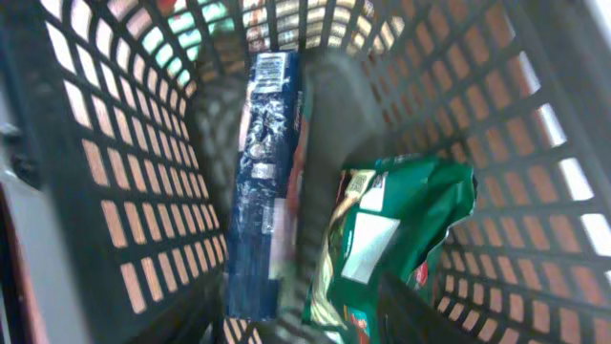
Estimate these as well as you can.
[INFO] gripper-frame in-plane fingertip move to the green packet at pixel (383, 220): Right 70 mm, down 81 mm
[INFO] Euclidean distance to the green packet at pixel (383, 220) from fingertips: 191 mm
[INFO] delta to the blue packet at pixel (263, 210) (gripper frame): Left 37 mm, down 79 mm, forward 170 mm
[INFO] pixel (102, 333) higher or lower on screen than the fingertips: Lower
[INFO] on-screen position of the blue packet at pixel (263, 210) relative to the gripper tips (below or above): Above
